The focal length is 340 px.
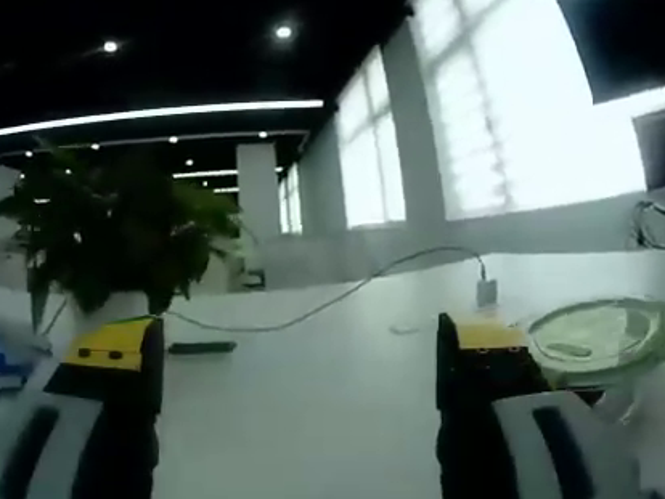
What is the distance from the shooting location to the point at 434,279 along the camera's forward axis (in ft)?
3.291

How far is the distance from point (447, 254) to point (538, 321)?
2221mm

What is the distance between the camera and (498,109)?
1688 mm

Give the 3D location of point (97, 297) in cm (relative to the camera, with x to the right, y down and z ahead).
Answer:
(-26.7, 7.0, 32.4)

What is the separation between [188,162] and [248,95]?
197.6 cm

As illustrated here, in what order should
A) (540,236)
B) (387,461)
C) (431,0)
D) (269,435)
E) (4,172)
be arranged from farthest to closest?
(4,172) → (431,0) → (540,236) → (269,435) → (387,461)

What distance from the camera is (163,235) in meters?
0.381

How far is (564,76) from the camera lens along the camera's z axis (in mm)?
1177

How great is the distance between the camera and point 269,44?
2.878 meters

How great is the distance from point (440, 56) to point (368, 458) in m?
2.509

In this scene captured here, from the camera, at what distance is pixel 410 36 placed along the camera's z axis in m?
2.368

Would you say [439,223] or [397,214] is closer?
[439,223]

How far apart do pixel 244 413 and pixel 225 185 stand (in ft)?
17.923

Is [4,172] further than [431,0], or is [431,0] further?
[4,172]

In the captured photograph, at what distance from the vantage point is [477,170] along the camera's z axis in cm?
197.3

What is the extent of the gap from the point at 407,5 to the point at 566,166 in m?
1.970

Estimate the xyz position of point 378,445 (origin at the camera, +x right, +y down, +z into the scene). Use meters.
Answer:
(0.044, 0.176, 0.264)

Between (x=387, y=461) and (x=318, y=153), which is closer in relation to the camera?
(x=387, y=461)

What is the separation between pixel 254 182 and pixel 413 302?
4976 mm

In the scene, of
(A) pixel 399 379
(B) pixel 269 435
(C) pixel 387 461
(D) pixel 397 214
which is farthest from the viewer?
(D) pixel 397 214

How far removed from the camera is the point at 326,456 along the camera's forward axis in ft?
0.831

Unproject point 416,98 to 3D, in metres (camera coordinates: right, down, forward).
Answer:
(0.711, -1.186, 2.496)

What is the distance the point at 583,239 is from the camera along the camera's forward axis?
126.5 cm
